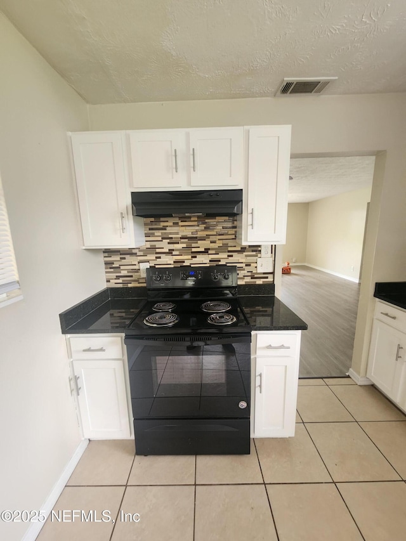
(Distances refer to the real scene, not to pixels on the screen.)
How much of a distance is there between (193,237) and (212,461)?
5.41 ft

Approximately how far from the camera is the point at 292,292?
517 cm

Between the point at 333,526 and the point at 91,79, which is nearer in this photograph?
the point at 333,526

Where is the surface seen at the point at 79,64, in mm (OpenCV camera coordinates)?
(-758, -1267, 1334)

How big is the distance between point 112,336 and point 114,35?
170 cm

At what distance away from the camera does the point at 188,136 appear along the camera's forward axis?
4.89 ft

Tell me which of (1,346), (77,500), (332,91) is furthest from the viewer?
(332,91)

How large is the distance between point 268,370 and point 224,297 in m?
0.66

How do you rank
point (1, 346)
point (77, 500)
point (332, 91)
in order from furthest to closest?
1. point (332, 91)
2. point (77, 500)
3. point (1, 346)

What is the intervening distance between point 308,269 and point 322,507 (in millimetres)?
7597

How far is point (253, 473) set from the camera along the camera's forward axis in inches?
54.4

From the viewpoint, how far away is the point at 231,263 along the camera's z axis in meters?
1.95

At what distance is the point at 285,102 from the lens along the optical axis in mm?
1718

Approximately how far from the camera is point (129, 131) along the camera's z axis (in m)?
1.51

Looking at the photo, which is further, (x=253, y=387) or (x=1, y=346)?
(x=253, y=387)

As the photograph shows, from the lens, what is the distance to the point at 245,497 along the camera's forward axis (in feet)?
4.11

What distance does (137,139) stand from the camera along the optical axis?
150 centimetres

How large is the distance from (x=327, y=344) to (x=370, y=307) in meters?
1.04

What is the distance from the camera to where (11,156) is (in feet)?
3.50

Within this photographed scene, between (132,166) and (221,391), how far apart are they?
1.64 meters

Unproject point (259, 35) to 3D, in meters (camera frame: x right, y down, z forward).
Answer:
(0.30, -1.26, 1.16)

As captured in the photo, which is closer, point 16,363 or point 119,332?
point 16,363

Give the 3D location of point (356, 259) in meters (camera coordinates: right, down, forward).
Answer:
(4.20, -0.31, 5.95)
